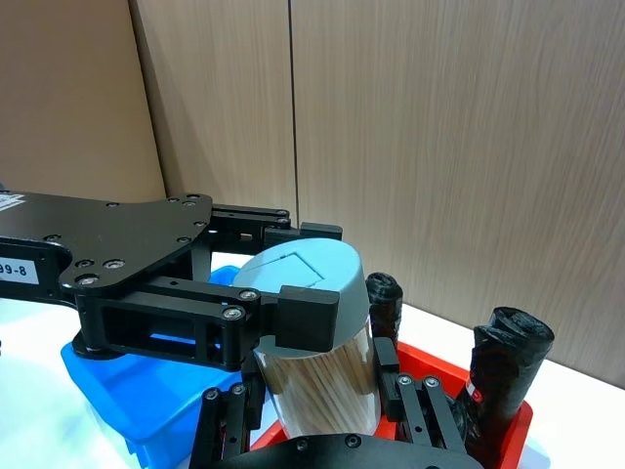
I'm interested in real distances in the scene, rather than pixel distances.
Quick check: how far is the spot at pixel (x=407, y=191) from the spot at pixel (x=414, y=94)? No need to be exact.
Estimated: 129mm.
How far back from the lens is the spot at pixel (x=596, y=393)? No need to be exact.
446mm or so.
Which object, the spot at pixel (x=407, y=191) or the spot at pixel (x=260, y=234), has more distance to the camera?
The spot at pixel (x=407, y=191) lies farther out.
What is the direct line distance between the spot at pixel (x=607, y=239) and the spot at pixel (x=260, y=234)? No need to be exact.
Somewhere around 406mm.
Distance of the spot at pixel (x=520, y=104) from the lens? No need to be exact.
Estimated at 412mm.
